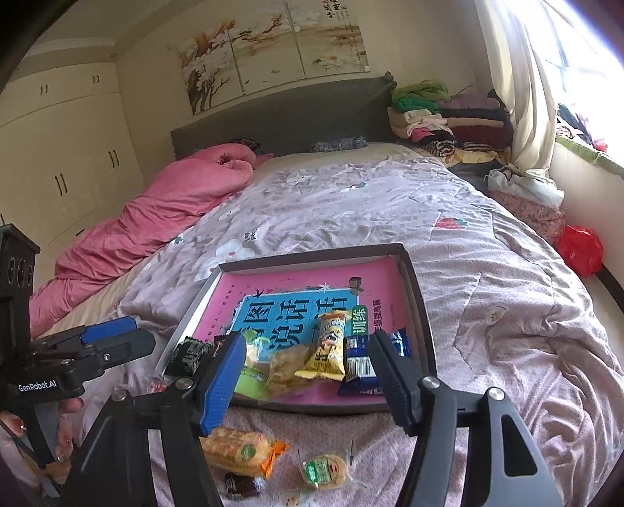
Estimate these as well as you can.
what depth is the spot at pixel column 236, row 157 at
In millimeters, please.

About 1196 mm.

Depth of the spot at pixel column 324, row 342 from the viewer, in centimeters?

About 20.1 cm.

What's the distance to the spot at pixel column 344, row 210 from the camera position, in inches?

About 22.4 in.

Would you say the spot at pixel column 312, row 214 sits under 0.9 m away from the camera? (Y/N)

Y.

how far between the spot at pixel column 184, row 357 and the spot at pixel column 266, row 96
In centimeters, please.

About 223.8 cm.

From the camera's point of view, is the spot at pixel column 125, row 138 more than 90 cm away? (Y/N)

Y.

